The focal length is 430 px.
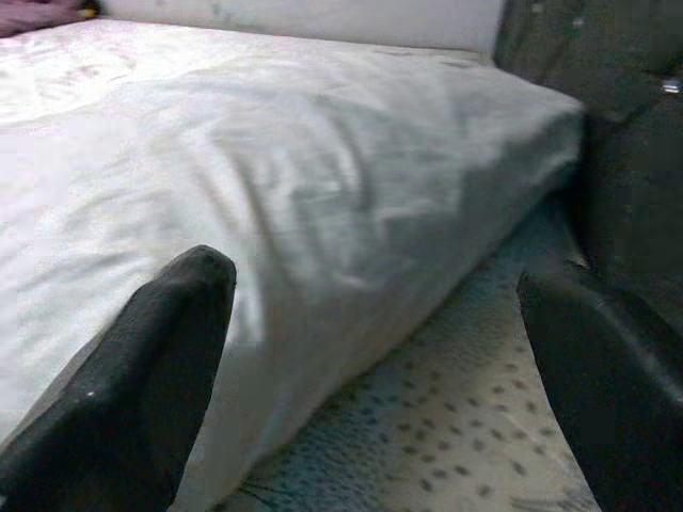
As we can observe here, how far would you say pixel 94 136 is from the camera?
25.8 centimetres

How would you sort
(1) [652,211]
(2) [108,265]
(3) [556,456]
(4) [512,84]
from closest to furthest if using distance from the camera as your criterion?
(2) [108,265] < (3) [556,456] < (1) [652,211] < (4) [512,84]

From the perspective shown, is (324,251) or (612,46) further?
(612,46)

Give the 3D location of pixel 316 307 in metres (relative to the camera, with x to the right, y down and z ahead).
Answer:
(-0.013, 0.028, 0.212)

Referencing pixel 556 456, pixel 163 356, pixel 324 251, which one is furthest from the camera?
pixel 556 456

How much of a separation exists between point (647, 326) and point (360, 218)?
0.616 feet

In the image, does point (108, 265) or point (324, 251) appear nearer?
point (108, 265)

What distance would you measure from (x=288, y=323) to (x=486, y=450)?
0.163 meters

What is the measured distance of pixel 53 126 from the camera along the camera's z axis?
28.2 centimetres

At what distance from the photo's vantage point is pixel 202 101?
284mm

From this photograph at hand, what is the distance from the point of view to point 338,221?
23.9 cm

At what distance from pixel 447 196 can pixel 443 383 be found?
5.19 inches

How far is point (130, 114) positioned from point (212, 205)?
11.3cm

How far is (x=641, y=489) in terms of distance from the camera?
6.4 centimetres

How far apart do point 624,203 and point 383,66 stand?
239 mm

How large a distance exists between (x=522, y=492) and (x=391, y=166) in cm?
20.9

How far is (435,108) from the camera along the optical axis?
0.340 m

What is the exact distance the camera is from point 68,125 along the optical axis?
0.278m

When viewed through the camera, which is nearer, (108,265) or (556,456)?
(108,265)

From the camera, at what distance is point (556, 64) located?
63.0 centimetres

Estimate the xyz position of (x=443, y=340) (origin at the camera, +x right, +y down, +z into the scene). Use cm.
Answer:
(7.9, 7.2, 34.3)

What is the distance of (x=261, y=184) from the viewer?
0.232m

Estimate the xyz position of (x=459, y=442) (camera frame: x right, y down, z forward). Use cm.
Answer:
(7.3, 12.1, 27.4)
